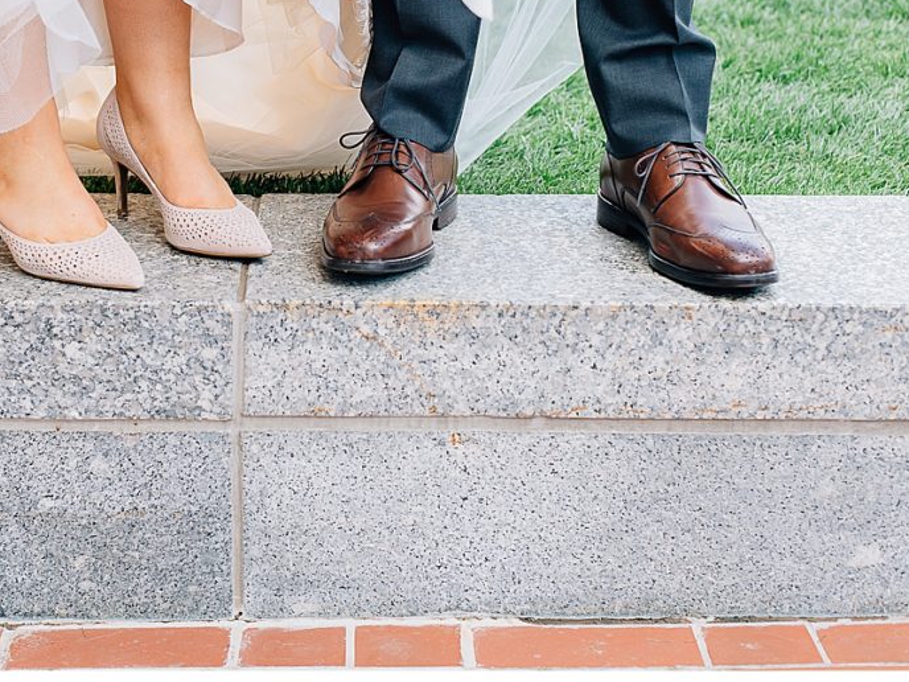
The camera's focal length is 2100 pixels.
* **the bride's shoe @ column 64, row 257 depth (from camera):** 2.0 m
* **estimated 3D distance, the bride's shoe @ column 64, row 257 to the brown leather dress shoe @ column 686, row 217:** 0.6 m
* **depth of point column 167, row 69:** 2.1 m
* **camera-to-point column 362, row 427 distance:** 2.0 m
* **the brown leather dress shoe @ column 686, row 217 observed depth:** 2.0 m
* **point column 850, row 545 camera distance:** 2.0 m
